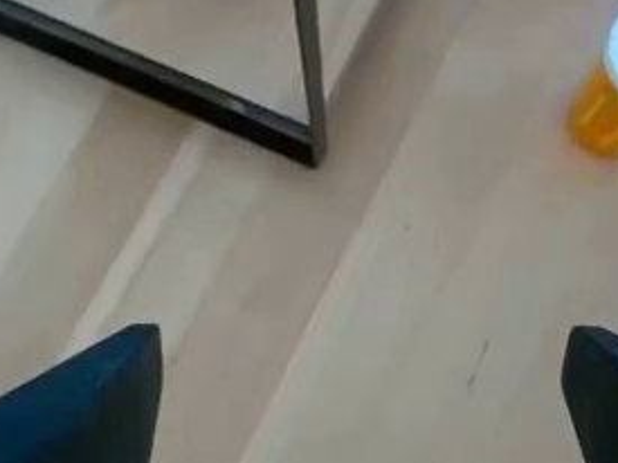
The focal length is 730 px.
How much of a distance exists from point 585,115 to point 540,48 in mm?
50

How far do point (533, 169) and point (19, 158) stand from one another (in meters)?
0.248

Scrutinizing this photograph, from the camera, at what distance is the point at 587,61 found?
0.356 meters

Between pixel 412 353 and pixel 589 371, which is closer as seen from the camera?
pixel 589 371

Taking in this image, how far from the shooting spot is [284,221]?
13.39 inches

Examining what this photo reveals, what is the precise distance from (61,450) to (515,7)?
34.7 centimetres

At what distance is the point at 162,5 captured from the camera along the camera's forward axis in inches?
12.70

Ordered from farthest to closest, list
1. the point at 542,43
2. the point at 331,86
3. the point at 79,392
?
the point at 542,43 → the point at 331,86 → the point at 79,392

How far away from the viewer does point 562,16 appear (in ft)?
1.193

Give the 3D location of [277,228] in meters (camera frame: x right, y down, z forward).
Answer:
(-0.015, -0.001, 0.339)

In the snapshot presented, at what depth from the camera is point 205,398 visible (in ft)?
1.046

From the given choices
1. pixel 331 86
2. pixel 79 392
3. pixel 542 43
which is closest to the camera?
pixel 79 392

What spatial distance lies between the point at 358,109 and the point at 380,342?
0.372 ft

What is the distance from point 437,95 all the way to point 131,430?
0.289 meters

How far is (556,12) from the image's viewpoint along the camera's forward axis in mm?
364

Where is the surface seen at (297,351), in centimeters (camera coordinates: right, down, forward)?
(-0.5, 5.3, 32.3)

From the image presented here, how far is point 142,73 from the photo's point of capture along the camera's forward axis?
0.342 meters

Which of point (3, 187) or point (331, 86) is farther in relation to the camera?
point (3, 187)

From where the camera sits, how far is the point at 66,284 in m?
0.336

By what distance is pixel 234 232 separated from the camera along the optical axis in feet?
1.113

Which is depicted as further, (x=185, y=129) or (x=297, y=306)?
(x=185, y=129)

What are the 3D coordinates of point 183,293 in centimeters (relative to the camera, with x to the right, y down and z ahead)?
(-5.8, 2.8, 33.2)

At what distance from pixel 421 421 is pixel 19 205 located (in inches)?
8.40
